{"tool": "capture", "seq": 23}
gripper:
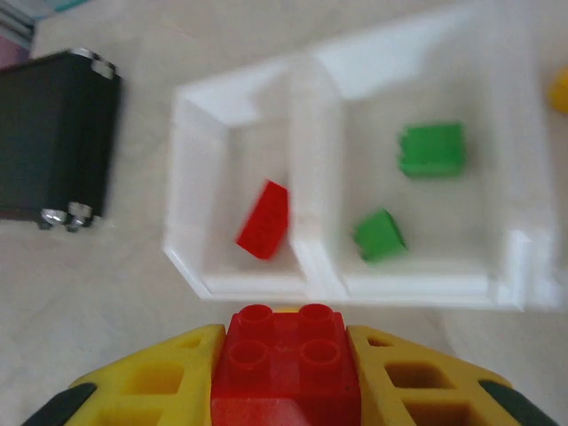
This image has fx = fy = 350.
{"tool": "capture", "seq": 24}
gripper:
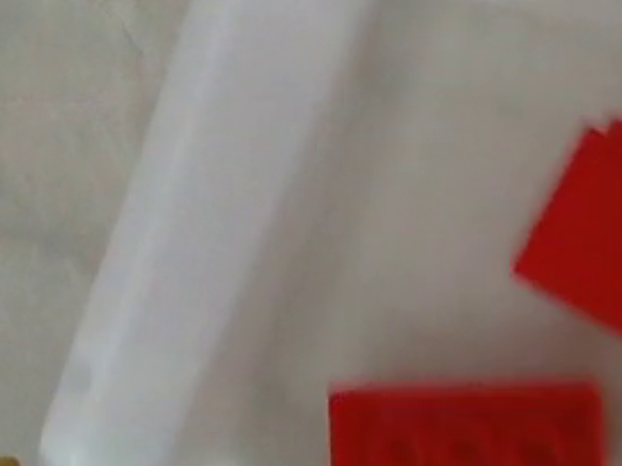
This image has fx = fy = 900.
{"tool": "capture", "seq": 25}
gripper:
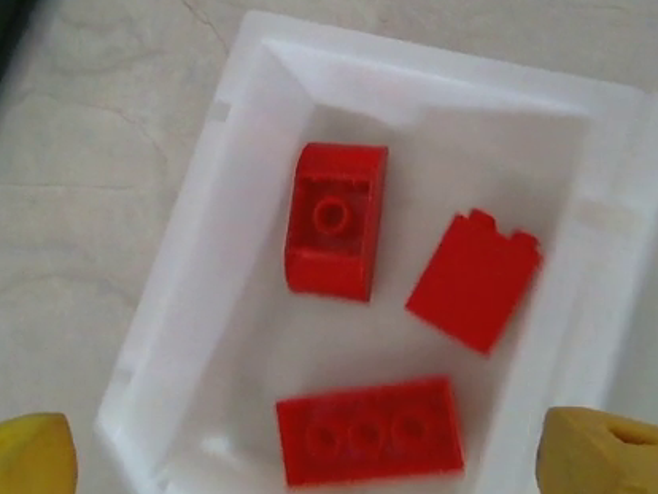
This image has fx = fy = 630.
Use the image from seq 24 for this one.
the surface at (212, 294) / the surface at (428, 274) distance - 6.0 cm
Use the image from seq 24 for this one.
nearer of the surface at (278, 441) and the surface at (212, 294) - The surface at (212, 294)
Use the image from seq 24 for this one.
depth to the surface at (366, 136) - 24.8 cm
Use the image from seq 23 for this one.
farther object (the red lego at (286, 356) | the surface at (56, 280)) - The surface at (56, 280)
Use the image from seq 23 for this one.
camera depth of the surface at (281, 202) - 29.5 cm
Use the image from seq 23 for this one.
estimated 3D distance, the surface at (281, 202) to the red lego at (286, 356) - 22.3 cm
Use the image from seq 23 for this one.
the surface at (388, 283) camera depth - 23.2 cm
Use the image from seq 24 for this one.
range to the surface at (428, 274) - 24.0 cm
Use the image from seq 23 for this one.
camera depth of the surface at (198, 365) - 6.9 cm
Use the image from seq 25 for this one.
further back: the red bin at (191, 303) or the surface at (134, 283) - The surface at (134, 283)
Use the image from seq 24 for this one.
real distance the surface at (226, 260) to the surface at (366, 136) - 5.7 cm
